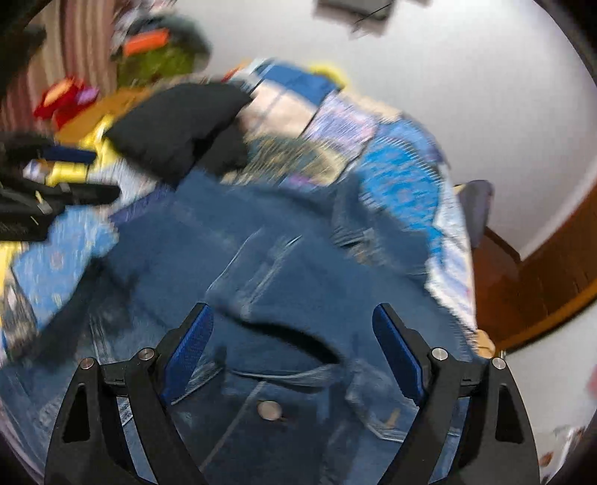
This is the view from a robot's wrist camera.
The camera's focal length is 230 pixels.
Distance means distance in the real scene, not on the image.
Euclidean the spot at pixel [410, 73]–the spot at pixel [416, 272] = 127.5 cm.
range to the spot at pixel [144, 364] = 6.3 cm.
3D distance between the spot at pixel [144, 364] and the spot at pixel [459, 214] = 66.2 cm.
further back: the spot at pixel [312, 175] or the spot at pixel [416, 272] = The spot at pixel [312, 175].
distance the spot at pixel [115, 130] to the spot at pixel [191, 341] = 46.8 cm.
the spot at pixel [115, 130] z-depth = 31.2 cm.
